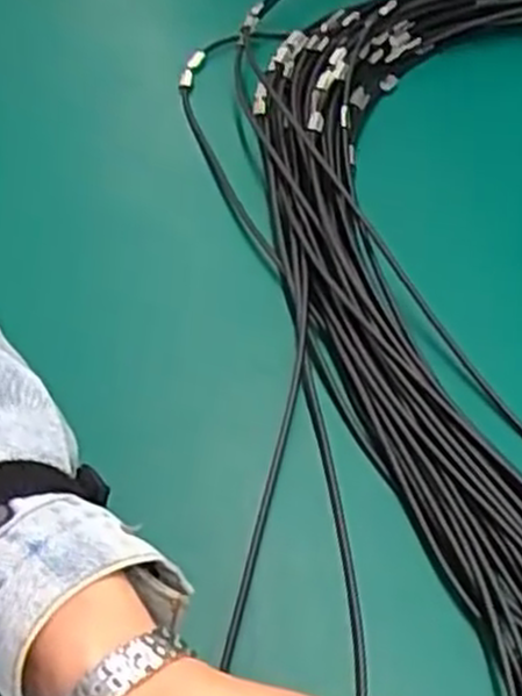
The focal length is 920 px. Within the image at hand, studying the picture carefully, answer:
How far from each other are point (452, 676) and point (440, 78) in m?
0.443

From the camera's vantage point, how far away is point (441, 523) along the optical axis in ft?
1.350

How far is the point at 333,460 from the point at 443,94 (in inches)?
13.57

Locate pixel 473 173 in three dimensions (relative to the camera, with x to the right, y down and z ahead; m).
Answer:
(0.166, -0.136, 0.714)

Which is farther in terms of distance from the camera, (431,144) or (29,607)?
(431,144)

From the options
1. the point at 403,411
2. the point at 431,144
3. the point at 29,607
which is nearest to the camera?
the point at 29,607

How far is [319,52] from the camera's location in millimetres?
612

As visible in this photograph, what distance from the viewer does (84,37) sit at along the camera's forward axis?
666 millimetres

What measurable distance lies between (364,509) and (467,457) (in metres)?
0.055

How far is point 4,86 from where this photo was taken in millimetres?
714

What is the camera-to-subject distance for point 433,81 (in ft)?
2.196

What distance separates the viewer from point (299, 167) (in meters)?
0.527

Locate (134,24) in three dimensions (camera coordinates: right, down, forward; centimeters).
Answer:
(-8.8, -22.5, 65.5)

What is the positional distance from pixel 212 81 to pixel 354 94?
9.4 cm

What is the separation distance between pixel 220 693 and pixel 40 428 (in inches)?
5.64

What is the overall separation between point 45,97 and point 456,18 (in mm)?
297

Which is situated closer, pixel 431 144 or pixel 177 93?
pixel 177 93

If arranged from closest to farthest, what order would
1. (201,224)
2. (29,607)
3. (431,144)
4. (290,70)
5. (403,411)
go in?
(29,607), (403,411), (201,224), (290,70), (431,144)

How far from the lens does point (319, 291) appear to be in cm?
48.4

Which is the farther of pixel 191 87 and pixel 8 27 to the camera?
pixel 8 27

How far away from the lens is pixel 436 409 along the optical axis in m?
0.435

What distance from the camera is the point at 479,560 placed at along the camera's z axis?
39.7 cm

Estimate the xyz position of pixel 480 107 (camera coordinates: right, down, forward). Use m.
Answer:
(0.163, -0.178, 0.678)
